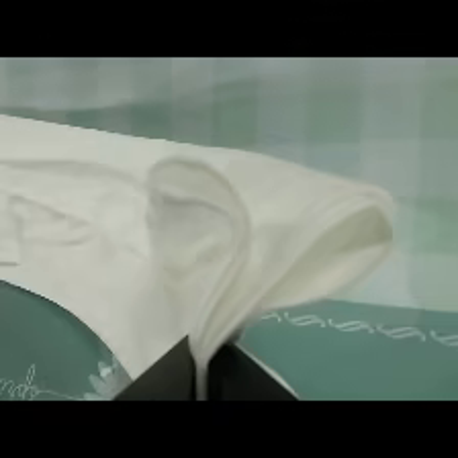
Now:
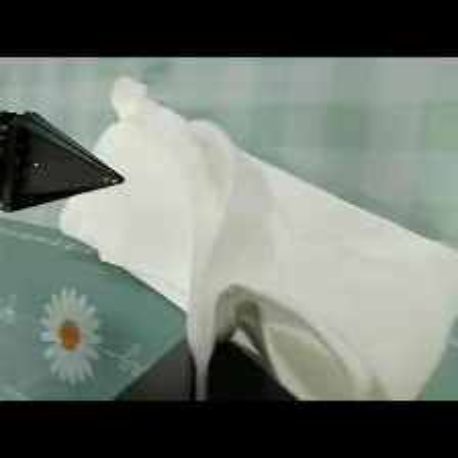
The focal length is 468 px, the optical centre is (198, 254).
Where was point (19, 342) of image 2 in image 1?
out of view
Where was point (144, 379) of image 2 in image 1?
on the gripper
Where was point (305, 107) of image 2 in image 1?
[114, 112]
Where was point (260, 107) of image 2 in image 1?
[75, 114]
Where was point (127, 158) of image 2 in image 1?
out of view
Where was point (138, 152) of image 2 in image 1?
out of view
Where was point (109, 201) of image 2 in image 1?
out of view
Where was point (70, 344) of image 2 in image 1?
out of view
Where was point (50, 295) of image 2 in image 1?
out of view
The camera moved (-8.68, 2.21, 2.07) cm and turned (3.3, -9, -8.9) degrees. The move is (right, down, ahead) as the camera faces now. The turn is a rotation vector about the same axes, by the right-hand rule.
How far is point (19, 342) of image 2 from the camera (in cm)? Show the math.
Same point in image 1: out of view, so can't triangulate
Depth ≈ 67.9 cm
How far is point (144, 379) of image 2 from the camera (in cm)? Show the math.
Same point in image 1: it moves with the camera, so can't triangulate
Depth ≈ 14.5 cm
